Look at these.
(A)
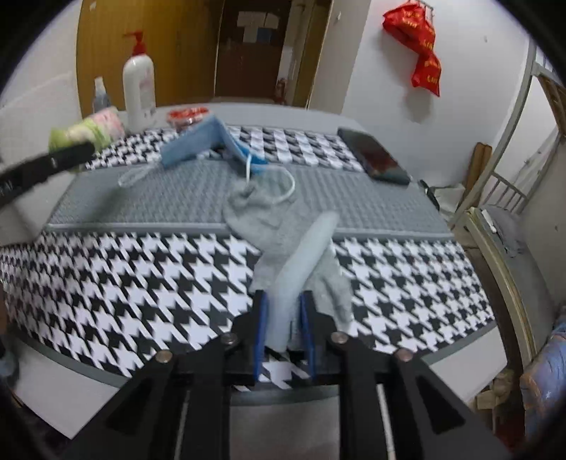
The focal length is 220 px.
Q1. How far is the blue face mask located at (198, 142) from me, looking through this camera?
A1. It's roughly 23.5 cm from the lens.

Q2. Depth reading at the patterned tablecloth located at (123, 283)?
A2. It's about 12.7 cm away.

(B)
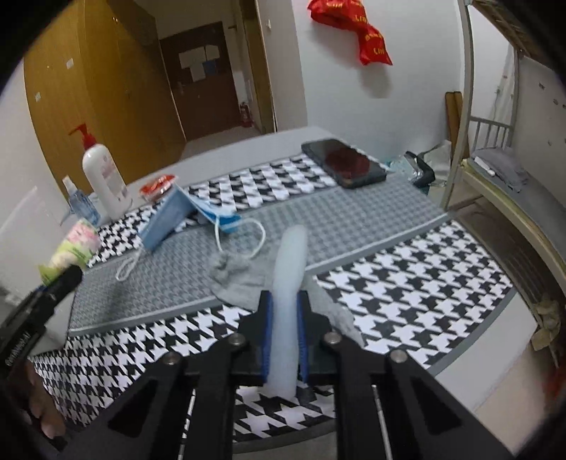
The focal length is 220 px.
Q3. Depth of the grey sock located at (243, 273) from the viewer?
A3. Its depth is about 18.9 cm.

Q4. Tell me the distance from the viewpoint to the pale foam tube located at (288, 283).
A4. 12.1 cm, roughly.

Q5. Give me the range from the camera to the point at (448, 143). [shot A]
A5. The camera is 121.9 cm from the point at (448, 143).

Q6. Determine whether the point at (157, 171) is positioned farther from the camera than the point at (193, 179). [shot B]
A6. yes

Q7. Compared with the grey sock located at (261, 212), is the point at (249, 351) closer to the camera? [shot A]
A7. yes

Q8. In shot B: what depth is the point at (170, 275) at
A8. It's about 21.1 cm away.

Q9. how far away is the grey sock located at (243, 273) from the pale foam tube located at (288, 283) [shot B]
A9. The distance is about 7.8 cm.

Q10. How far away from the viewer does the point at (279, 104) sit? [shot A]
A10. 298.7 cm from the camera.

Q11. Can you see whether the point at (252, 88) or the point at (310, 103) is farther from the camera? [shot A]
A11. The point at (252, 88), by depth.

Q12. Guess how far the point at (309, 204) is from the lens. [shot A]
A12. The depth is 21.4 cm.

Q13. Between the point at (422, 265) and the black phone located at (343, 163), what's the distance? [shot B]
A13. Around 19.7 cm, point to point.

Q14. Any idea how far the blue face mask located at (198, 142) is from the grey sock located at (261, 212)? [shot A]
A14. ~13.9 cm

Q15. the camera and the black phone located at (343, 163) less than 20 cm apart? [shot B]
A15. no

